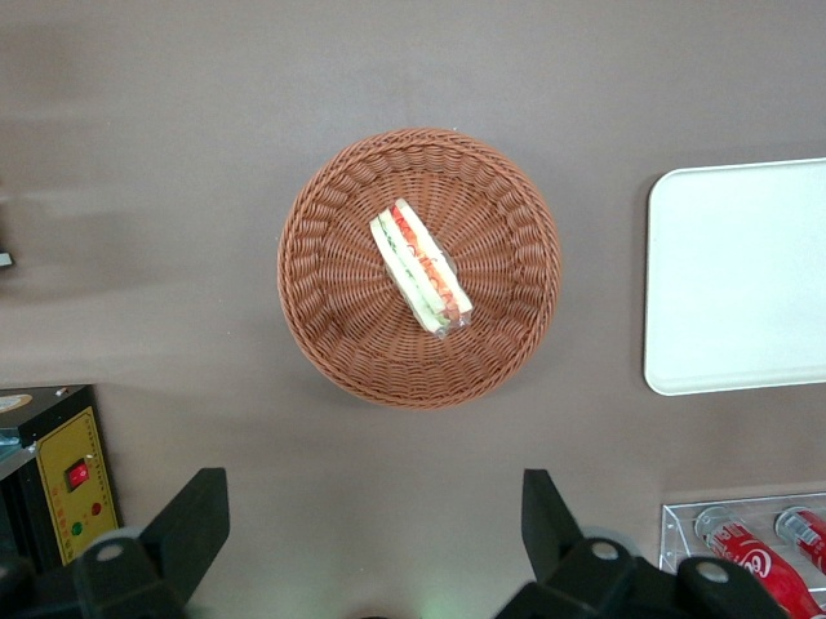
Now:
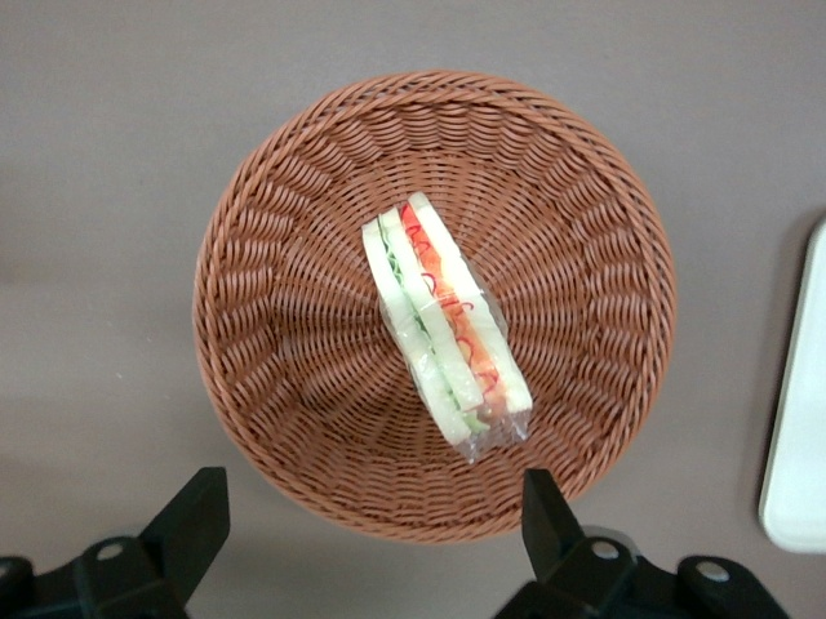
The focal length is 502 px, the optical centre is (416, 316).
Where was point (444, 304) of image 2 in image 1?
[421, 261]
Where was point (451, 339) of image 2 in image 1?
[426, 279]
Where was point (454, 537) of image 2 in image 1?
[448, 402]
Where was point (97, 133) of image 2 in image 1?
[202, 184]
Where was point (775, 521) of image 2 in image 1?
[655, 380]
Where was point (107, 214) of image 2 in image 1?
[212, 232]
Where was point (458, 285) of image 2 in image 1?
[428, 249]
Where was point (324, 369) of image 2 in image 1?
[356, 312]
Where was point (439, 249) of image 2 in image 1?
[415, 230]
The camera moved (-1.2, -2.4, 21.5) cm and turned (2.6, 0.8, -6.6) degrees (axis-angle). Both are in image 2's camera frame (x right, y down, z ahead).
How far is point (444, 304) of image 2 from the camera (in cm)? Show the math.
Match in image 1: (421, 261)
Lens distortion: small
Without the rotation = (421, 261) rotated by (-2.6, -0.8, 6.6) degrees = (419, 284)
Parallax in x = 419 - 444 = -25 px
Pixels from centre = 419 - 416 = 3 px
Depth = (focal length × move right - pixels from centre × move ahead) / parallax = (502 × (-1.2) - 3 × 21.5) / (-25) = (-602.4 - 64.5) / (-25) = -666.9 / (-25) = 26.7 cm
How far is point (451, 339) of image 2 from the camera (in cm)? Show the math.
Match in image 1: (426, 279)
Lens distortion: small
Without the rotation = (426, 279) rotated by (-2.6, -0.8, 6.6) degrees = (422, 303)
Parallax in y = 303 - 339 = -36 px
Pixels from centre = 303 - 316 = -13 px
Depth = (focal length × move down - pixels from centre × move ahead) / parallax = (502 × (-2.4) - (-13) × 21.5) / (-36) = (-1204.8 - (-279.5)) / (-36) = -925.3 / (-36) = 25.7 cm
